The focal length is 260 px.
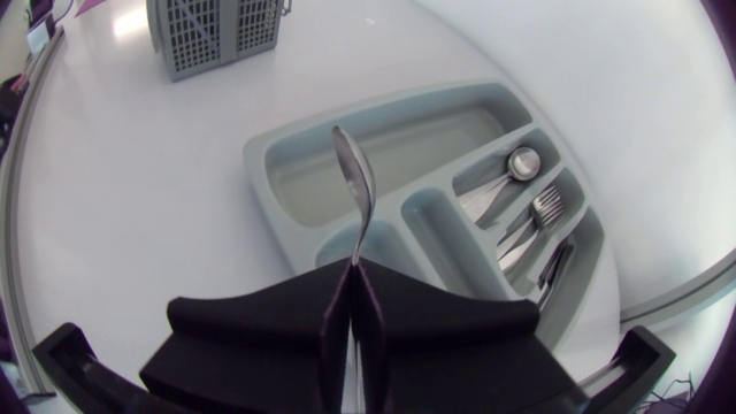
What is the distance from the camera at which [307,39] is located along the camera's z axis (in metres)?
0.32

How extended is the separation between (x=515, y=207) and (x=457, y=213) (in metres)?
0.11

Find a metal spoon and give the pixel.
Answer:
(358,183)

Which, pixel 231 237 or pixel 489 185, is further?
pixel 489 185

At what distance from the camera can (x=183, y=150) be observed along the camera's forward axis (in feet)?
0.64

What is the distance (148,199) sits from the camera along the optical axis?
16.5 centimetres

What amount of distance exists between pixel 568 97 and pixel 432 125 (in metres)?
0.41

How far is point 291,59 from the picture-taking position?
290 millimetres

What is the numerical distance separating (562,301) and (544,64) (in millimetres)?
497

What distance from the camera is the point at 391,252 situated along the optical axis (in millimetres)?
176

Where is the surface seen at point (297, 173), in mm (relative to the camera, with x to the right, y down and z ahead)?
(-50, -17, 212)

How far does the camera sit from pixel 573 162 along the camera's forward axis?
415 millimetres

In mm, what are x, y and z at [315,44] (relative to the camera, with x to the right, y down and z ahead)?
(-58, -210, 321)

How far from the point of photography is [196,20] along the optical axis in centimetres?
18.0

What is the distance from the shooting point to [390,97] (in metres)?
0.23

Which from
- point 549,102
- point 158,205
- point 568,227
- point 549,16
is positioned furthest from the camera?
point 549,102

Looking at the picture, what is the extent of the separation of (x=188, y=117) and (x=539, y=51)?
650mm

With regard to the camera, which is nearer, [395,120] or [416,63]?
[395,120]
